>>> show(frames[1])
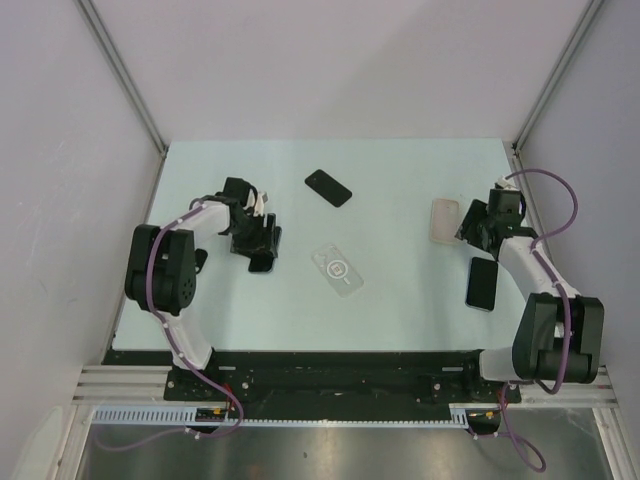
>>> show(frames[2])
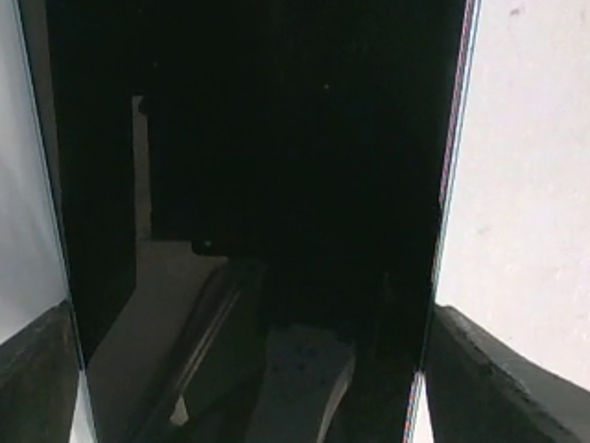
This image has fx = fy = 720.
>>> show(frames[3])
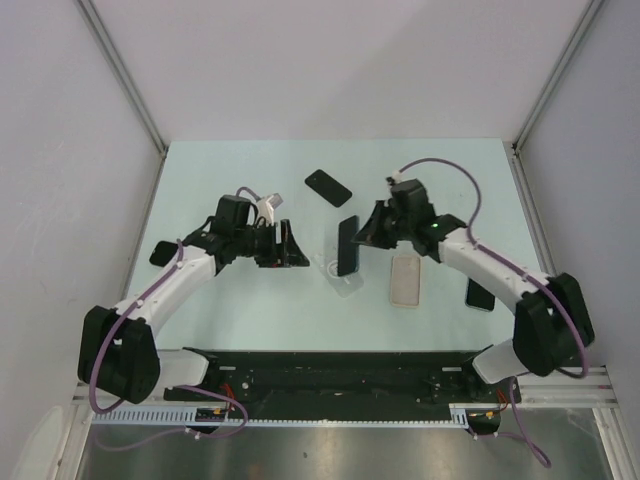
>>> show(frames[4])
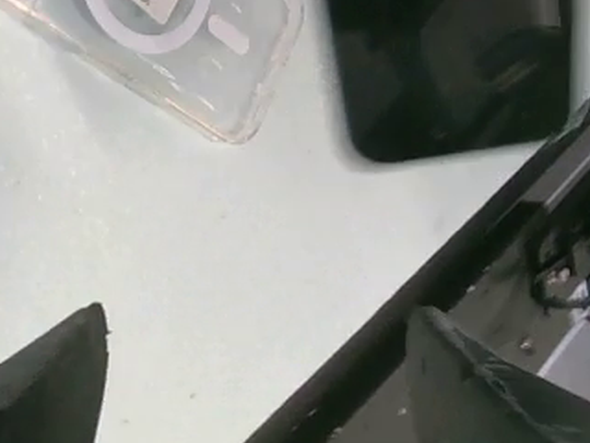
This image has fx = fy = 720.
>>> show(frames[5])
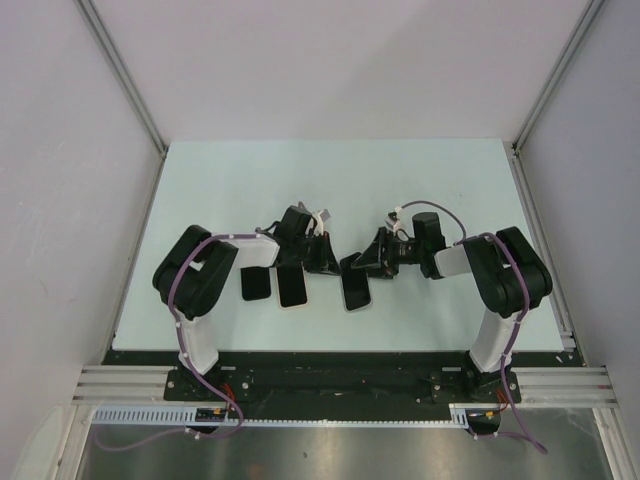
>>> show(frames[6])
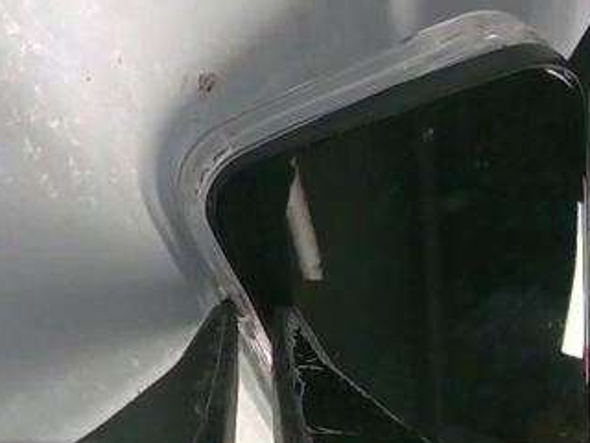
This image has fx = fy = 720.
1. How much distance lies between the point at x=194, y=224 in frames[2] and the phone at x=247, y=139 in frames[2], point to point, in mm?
About 19 mm.
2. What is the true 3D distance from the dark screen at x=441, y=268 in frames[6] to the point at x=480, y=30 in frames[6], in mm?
The distance is about 49 mm.
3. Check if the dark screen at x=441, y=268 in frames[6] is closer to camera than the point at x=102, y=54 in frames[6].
no
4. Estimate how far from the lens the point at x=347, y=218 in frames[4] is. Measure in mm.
Roughly 373 mm.
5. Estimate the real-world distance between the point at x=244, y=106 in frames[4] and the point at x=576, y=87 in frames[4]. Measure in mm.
Looks like 145 mm.
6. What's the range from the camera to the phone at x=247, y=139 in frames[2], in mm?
The phone at x=247, y=139 in frames[2] sits about 120 mm away.
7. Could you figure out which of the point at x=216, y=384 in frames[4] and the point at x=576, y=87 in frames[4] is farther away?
Farther: the point at x=216, y=384 in frames[4]
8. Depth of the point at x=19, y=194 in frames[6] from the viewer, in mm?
It's about 112 mm away.
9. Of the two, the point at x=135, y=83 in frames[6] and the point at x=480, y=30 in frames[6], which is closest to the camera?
Should be the point at x=135, y=83 in frames[6].
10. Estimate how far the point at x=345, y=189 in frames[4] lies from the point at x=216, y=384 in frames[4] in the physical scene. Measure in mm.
Roughly 117 mm in a straight line.
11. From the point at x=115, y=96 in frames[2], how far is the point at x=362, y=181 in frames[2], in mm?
My estimate is 44 mm.
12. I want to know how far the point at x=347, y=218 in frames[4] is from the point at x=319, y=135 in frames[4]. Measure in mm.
That's roughly 49 mm.
